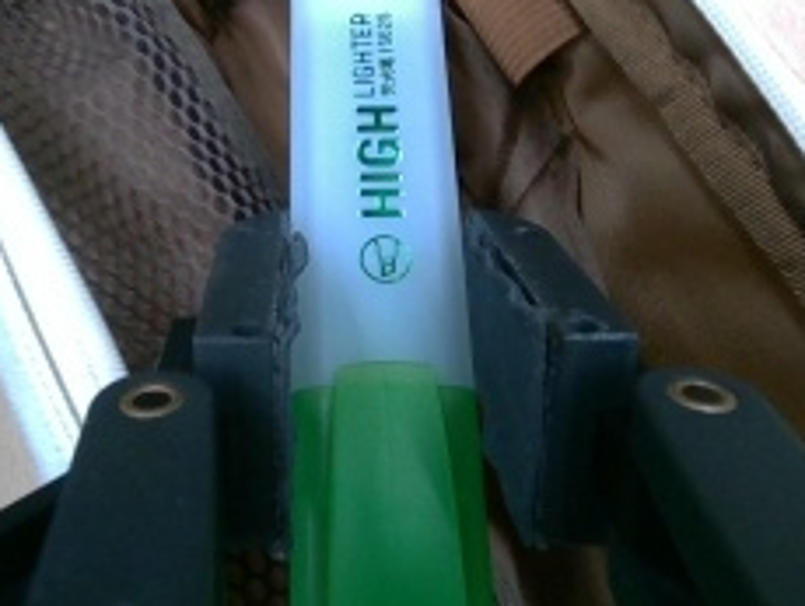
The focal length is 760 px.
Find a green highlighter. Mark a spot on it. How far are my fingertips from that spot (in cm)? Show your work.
Where the fingertips would meet: pixel (374, 261), depth ≈ 11.2 cm
Green highlighter: pixel (390, 555), depth ≈ 7.1 cm
Forward = object depth - fingertip depth = 7.1 - 11.2 = -4.1 cm
Right of the fingertips ≈ -0.2 cm
Down from the fingertips ≈ 2.5 cm
Straight-line distance = sqrt(forward^2 + right^2 + down^2) = sqrt((-4.1)^2 + (-0.2)^2 + 2.5^2) = 4.8 cm
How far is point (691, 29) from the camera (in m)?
0.098
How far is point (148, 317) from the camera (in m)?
0.137
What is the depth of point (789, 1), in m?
0.212
